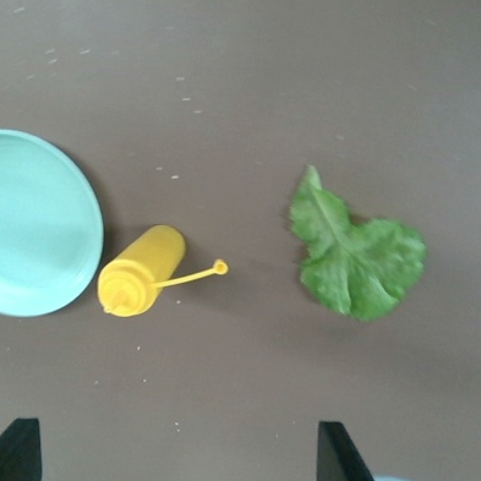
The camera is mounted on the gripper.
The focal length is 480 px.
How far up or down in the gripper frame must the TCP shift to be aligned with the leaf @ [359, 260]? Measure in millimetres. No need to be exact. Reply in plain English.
Jog 23 millimetres up.
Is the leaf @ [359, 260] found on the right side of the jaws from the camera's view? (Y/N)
Y
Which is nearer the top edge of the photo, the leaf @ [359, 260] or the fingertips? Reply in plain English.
The leaf @ [359, 260] is nearer the top of the photo than the fingertips.
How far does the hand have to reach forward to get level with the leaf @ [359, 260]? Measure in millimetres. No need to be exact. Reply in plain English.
Estimated 322 millimetres.
